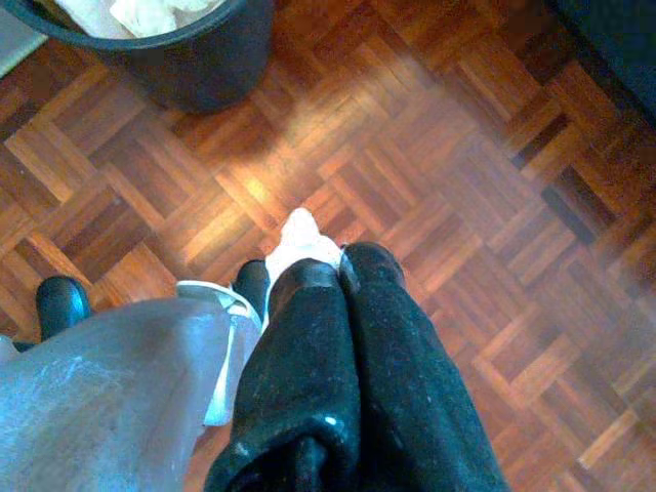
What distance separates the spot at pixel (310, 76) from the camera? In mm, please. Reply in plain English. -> 653 millimetres from the camera.
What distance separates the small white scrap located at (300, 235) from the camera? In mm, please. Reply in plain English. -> 114 millimetres from the camera.
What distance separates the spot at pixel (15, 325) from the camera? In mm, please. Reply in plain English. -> 635 millimetres from the camera.
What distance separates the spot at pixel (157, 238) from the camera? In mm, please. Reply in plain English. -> 645 millimetres from the camera.
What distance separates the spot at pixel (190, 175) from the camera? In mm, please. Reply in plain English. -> 647 millimetres from the camera.
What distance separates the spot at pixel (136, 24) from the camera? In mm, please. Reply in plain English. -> 471 millimetres from the camera.
